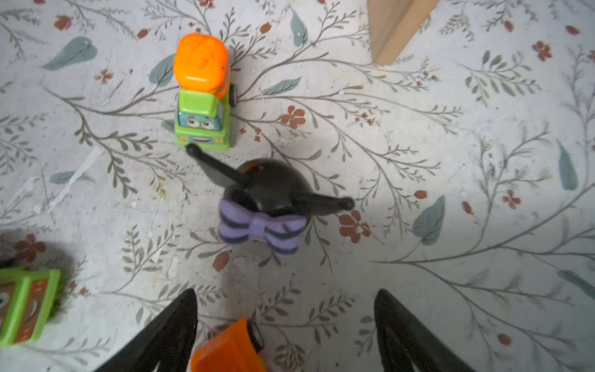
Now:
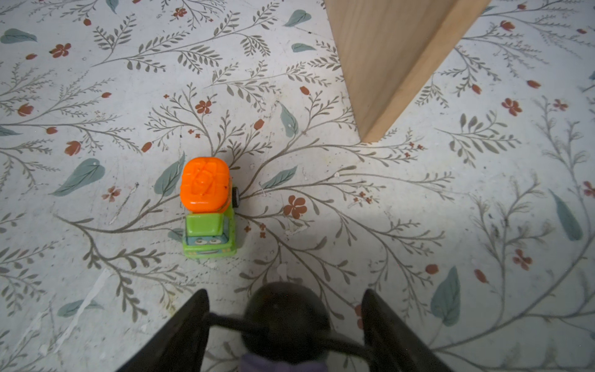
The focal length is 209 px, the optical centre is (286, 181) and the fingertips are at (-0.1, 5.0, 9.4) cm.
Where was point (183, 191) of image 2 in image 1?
[177, 63]
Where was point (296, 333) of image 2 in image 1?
[279, 191]
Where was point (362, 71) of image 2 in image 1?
out of view
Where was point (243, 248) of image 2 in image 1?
[236, 147]
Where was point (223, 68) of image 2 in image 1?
out of view
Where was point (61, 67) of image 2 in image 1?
out of view
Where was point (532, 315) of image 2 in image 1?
[507, 248]
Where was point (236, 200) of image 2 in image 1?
[233, 99]
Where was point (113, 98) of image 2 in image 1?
out of view
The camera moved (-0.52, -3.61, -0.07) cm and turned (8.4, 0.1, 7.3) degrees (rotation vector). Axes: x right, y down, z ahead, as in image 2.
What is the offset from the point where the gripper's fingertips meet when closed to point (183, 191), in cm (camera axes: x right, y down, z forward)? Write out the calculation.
Same point in image 1: (177, 63)
Lens distortion: small, but non-square pixels can throw off triangulation
Depth by eye ≈ 10.8 cm
Right of the camera = (x − centre x) × depth ÷ focal length = (183 − 286) × 10.8 ÷ 209 = -5.3 cm
Down from the camera = (y − centre y) × depth ÷ focal length = (191 − 181) × 10.8 ÷ 209 = 0.5 cm
From the fingertips = (right, down, depth) − fingertips = (-5.3, 0.5, 10.8) − (-0.1, 5.0, 9.4) = (-5.2, -4.5, 1.4) cm
Would closing now pinch that exact spot? no
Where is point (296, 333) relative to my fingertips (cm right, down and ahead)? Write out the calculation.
Same point in image 1: (279, 191)
Lens distortion: small
Without the rotation = (279, 191) rotated by (-8.4, -0.1, -7.3) degrees = (282, 223)
Parallax in y = 223 − 333 = -110 px
Pixels from centre = 223 − 181 = 42 px
Depth = (focal length × move down − pixels from centre × move ahead) ÷ parallax = (209 × (-3.61) − 42 × (-0.07)) ÷ (-110) = (-754.49 − (-2.94)) ÷ (-110) = -751.55 ÷ (-110) = 6.8 cm
Right of the camera ≈ 0.3 cm
Down from the camera ≈ 4.7 cm
From the fingertips = (right, down, depth) − fingertips = (0.3, 4.7, 6.8) − (-0.1, 5.0, 9.4) = (0.4, -0.3, -2.6) cm
Would closing now pinch that exact spot? maybe
